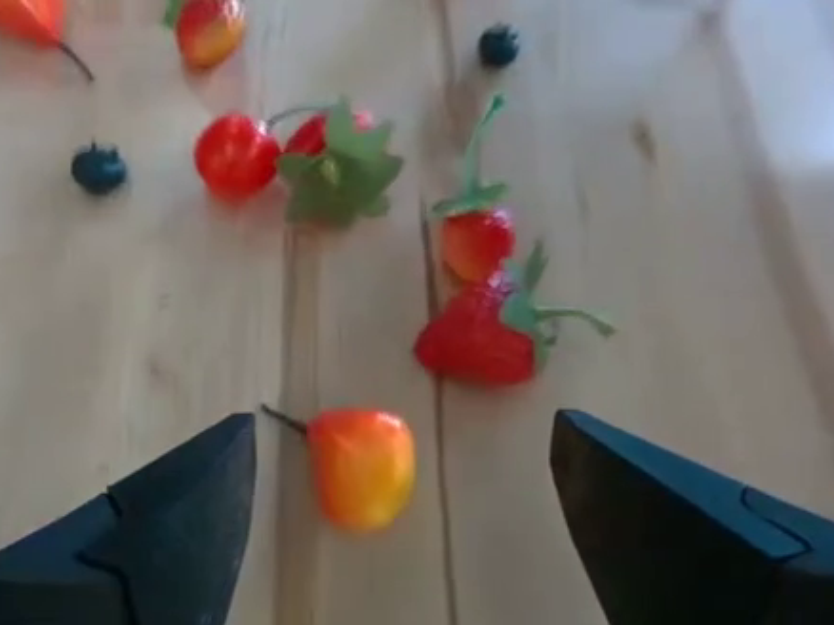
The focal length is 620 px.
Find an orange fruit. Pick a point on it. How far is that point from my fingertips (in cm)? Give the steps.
Where the fingertips would meet: pixel (415, 448), depth ≈ 10.9 cm
Orange fruit: pixel (362, 467), depth ≈ 14.3 cm
Ahead = object depth - fingertip depth = 14.3 - 10.9 = 3.4 cm
Right of the fingertips ≈ -0.9 cm
Down from the fingertips ≈ 1.0 cm
Total distance = √(ahead² + right² + down²) = √(3.4² + (-0.9)² + 1.0²) = 3.7 cm
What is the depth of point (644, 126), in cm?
22.2
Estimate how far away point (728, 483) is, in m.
0.078
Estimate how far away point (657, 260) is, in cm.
20.1
